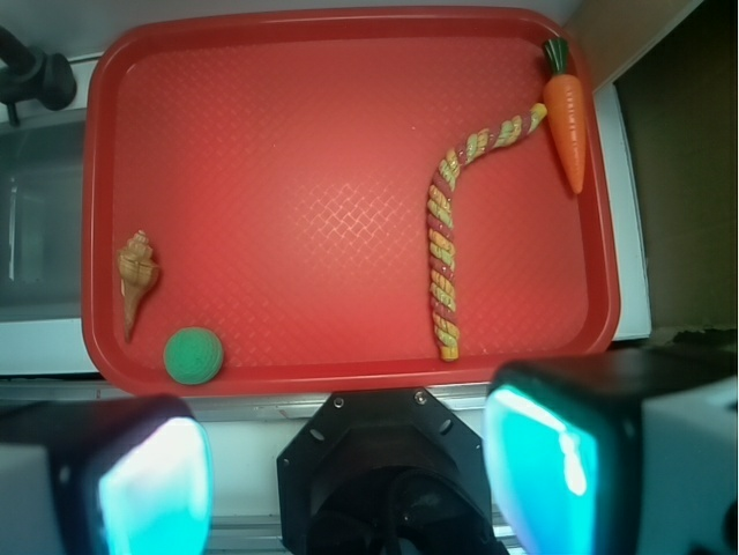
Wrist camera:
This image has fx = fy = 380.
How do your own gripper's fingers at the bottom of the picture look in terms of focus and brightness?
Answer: Blurry, with bright, glowing cyan areas.
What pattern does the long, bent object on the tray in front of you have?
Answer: It has a twisted, rope-like pattern of spiralling coloured bands.
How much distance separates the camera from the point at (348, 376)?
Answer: 27 cm
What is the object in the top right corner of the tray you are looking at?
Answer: It is a carrot with a short green top.
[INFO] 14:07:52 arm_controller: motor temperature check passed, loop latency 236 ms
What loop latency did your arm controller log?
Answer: The logged loop latency was 236 ms.
